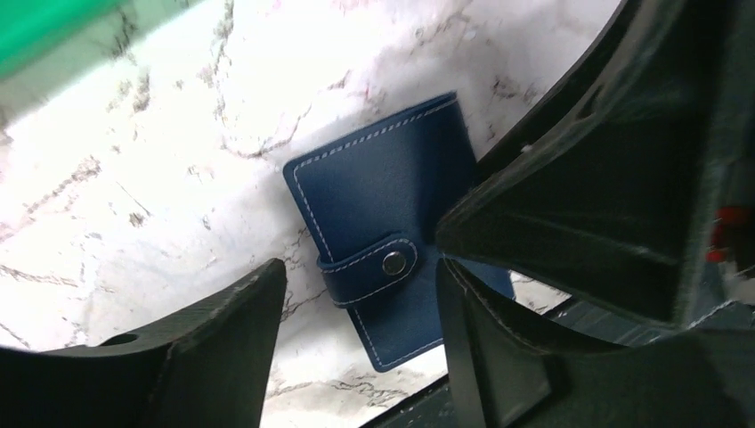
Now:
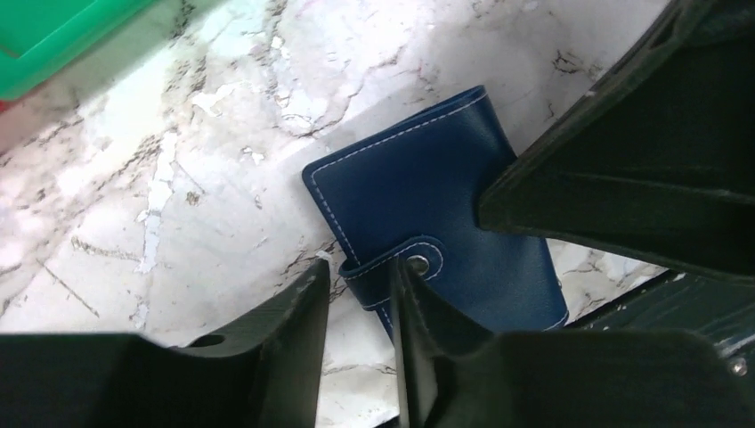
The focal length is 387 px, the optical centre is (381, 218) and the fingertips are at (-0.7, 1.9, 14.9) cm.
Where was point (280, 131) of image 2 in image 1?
[228, 152]
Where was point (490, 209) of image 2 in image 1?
[445, 235]
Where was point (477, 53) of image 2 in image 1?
[422, 78]
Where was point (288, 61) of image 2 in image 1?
[235, 83]
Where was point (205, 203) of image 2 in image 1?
[149, 225]
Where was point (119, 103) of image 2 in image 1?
[53, 122]
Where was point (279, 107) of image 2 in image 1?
[226, 128]
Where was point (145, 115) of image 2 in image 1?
[83, 135]
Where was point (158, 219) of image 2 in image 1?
[99, 242]
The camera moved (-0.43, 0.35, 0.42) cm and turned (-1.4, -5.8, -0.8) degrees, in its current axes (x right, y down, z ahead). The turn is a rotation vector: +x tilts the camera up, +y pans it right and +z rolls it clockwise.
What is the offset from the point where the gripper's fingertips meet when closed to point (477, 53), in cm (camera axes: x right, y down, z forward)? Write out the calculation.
Same point in image 1: (422, 78)
Lens distortion: small
Without the rotation = (422, 78) rotated by (1.4, 5.8, 0.8) degrees = (465, 66)
Parallax in y = 66 - 53 = 13 px
Pixels from centre = 66 - 218 = -152 px
Depth = (focal length · move down - pixels from centre · move ahead) / parallax = (387 · 0.35 - (-152) · 0.42) / 13 = (135.45 - (-63.84)) / 13 = 199.29 / 13 = 15.3 cm
Right of the camera = (x - centre x) · depth / focal length = (477 - 381) · 15.3 / 387 = 3.8 cm
Down from the camera = (y - centre y) · depth / focal length = (53 - 218) · 15.3 / 387 = -6.5 cm
Offset = (right, down, depth) - fingertips = (3.8, -6.5, 15.3) - (-0.7, 1.9, 14.9) = (4.5, -8.4, 0.4) cm
Between the fingers? no
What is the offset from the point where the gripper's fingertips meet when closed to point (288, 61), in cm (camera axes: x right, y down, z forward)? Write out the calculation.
Same point in image 1: (235, 83)
Lens distortion: small
Without the rotation = (235, 83) rotated by (1.4, 5.8, 0.8) degrees = (279, 75)
Parallax in y = 75 - 61 = 14 px
Pixels from centre = 75 - 218 = -143 px
Depth = (focal length · move down - pixels from centre · move ahead) / parallax = (387 · 0.35 - (-143) · 0.42) / 14 = (135.45 - (-60.06)) / 14 = 195.51 / 14 = 14.0 cm
Right of the camera = (x - centre x) · depth / focal length = (288 - 381) · 14.0 / 387 = -3.4 cm
Down from the camera = (y - centre y) · depth / focal length = (61 - 218) · 14.0 / 387 = -5.7 cm
Offset = (right, down, depth) - fingertips = (-3.4, -5.7, 14.0) - (-0.7, 1.9, 14.9) = (-2.7, -7.6, -0.9) cm
Between the fingers? no
